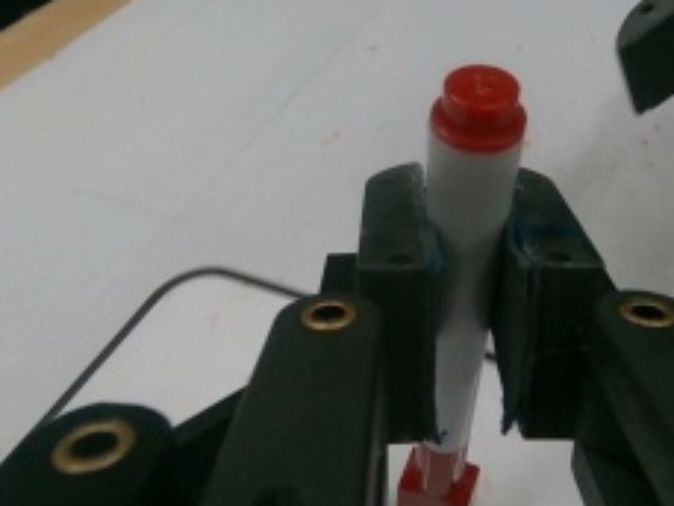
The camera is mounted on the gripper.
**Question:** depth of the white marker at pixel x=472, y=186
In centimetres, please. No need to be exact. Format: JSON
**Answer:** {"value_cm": 8}

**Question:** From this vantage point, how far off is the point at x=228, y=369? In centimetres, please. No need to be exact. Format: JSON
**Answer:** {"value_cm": 20}

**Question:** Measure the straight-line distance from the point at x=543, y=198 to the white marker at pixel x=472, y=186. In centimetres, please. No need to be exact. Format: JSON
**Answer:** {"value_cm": 2}

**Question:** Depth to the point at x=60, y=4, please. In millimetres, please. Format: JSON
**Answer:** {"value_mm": 442}

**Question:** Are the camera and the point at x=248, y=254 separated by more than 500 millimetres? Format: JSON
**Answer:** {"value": false}

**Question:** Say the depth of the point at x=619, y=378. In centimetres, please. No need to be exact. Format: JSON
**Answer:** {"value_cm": 7}

